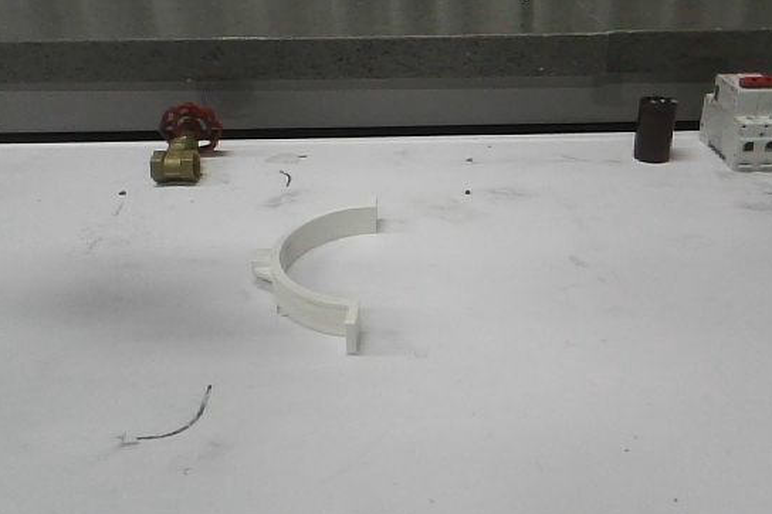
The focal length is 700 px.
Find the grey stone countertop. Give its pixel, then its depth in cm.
(91, 17), 126.3 cm
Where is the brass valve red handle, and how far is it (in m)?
(189, 128), 0.598 m
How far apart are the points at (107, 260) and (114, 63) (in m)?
0.239
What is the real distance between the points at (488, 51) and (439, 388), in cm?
35.6
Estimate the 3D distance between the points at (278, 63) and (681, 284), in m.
0.389
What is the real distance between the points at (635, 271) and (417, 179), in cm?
20.2
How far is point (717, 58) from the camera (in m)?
0.627
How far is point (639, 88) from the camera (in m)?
0.653
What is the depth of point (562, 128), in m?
0.663
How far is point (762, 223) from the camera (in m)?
0.495
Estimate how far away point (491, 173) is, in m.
0.581
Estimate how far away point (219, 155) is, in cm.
62.0
